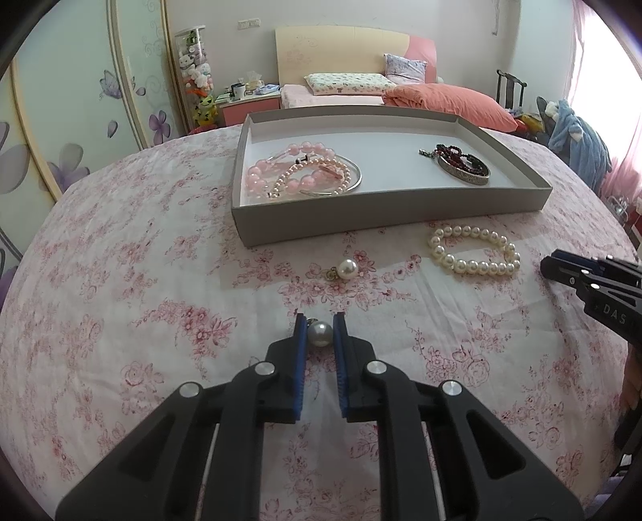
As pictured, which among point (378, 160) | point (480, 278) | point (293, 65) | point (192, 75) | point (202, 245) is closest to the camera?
point (480, 278)

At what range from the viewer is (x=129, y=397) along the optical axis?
0.315 ft

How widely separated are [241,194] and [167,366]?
4.98 inches

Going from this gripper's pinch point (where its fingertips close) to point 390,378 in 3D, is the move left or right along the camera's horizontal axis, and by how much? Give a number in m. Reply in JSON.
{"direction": "right", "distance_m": 0.023}

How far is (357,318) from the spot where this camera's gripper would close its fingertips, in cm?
2.2

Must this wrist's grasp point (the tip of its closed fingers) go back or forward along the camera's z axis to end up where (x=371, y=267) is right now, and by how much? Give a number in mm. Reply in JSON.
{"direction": "forward", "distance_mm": 27}

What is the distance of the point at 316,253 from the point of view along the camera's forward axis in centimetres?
16.5

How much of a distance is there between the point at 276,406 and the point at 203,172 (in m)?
0.26

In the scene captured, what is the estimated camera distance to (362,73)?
1707 millimetres

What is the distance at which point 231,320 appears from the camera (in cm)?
13.4

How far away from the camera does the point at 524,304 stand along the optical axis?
0.13 m

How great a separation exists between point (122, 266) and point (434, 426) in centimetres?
23.3

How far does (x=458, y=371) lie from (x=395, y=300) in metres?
0.06

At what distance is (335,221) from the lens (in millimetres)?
164

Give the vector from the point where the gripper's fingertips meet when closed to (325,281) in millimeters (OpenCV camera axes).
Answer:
(3, -22, 20)

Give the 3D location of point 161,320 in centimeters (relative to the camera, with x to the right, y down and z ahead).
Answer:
(-10.2, 3.8, 13.1)

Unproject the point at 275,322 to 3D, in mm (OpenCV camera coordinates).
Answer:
(-25, 34, 133)

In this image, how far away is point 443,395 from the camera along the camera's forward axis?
6.2 cm

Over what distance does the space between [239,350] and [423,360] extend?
0.327 feet

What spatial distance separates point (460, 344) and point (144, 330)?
19.6 centimetres

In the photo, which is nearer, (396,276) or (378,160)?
(396,276)

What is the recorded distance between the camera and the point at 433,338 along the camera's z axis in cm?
12.4

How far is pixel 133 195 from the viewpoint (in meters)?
0.23

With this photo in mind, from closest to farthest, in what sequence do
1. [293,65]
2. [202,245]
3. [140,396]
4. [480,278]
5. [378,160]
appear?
1. [140,396]
2. [480,278]
3. [202,245]
4. [378,160]
5. [293,65]

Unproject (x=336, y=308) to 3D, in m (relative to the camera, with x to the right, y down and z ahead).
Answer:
(0.010, 0.027, 0.139)

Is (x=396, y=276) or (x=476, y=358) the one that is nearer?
(x=476, y=358)

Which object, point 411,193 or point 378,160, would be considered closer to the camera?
point 411,193
